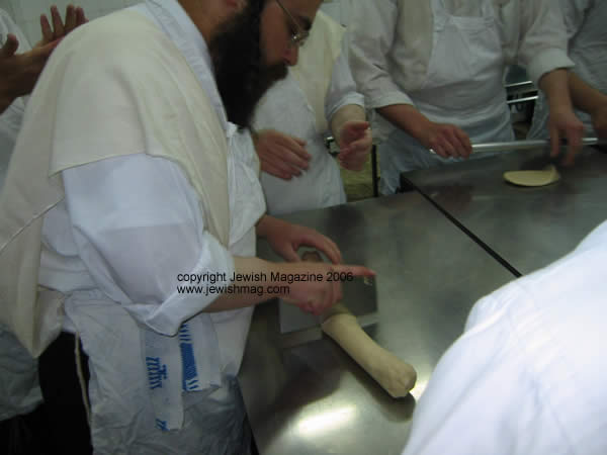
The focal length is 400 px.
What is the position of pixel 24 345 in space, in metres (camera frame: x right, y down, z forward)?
(-0.51, 0.21, 0.73)

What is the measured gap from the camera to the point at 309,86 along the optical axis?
1406mm

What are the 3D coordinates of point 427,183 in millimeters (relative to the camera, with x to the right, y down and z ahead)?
(422, -150, 1371)

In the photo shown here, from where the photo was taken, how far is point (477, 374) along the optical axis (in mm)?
307

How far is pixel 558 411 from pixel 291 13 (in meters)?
0.78

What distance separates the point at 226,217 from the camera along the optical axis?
2.36 feet

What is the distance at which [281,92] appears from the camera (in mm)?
1366

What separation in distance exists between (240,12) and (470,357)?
0.69 metres

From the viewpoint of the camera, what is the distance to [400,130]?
1.69 meters

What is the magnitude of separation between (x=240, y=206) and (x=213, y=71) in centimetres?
28

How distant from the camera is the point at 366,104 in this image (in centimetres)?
155

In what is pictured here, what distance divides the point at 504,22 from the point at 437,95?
35 centimetres

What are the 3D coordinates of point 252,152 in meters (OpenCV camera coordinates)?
(-0.12, -0.18, 0.96)

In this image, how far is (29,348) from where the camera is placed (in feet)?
2.40

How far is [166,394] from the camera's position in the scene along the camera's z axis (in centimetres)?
75

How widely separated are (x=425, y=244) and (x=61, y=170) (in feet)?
2.77

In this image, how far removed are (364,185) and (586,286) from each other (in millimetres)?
3175

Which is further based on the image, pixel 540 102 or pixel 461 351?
pixel 540 102

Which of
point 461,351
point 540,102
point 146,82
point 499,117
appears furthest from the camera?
point 540,102

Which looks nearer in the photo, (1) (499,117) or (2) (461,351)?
(2) (461,351)

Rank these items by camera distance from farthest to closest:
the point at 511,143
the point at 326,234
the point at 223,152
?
the point at 511,143, the point at 326,234, the point at 223,152

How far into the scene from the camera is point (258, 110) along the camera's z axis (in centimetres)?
137

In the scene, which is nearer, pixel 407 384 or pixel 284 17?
pixel 407 384
